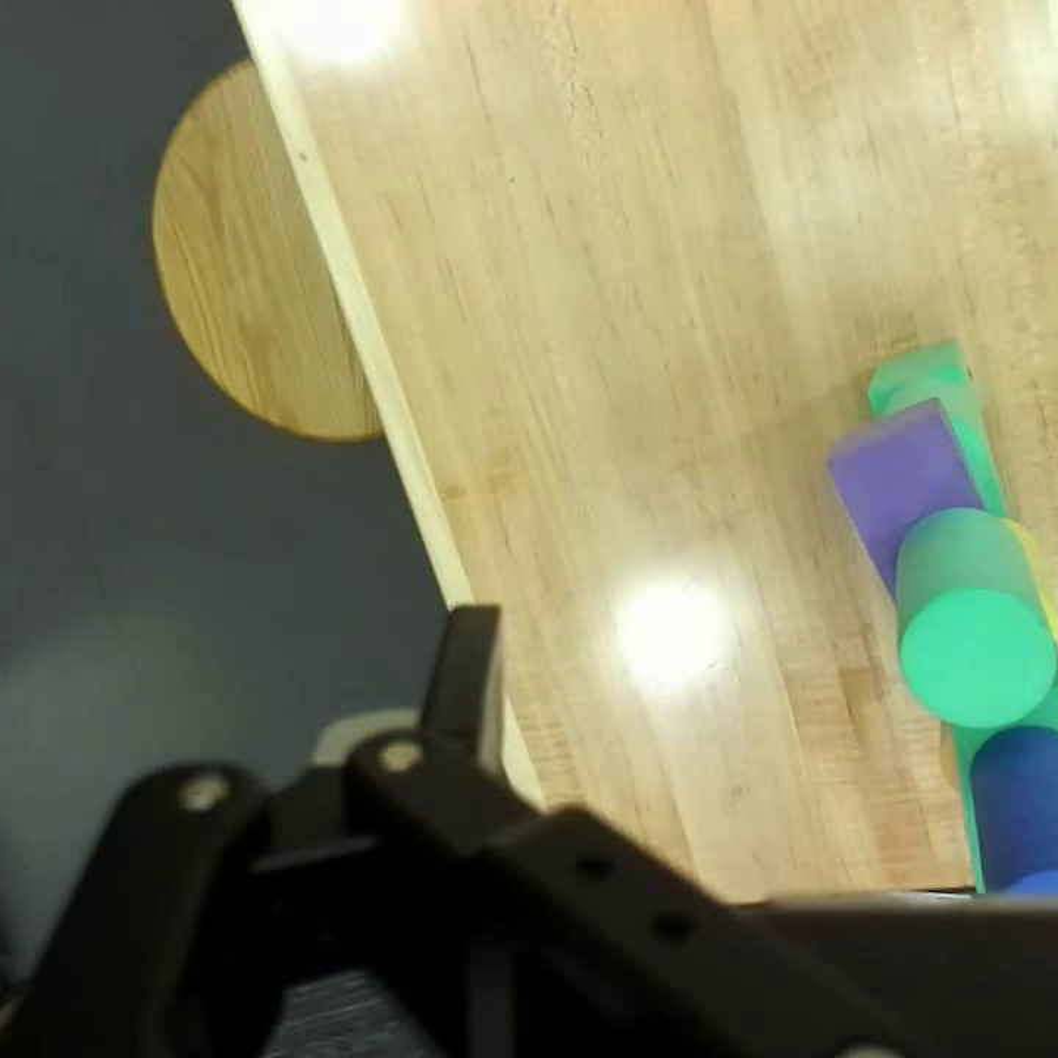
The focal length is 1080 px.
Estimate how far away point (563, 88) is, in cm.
51.3
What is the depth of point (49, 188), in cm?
188.9
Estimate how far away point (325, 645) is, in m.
1.95
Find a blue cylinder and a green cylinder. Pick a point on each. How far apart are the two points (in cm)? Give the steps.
Blue cylinder: pixel (1052, 854), depth ≈ 28.2 cm
Green cylinder: pixel (982, 663), depth ≈ 26.2 cm
Difference in the image plane ≈ 5.8 cm
Depth difference = 28.2 - 26.2 = 2.0 cm
Distance = √(difference in the image plane² + depth difference²) = √(5.8² + 2.0²) = 6.1 cm
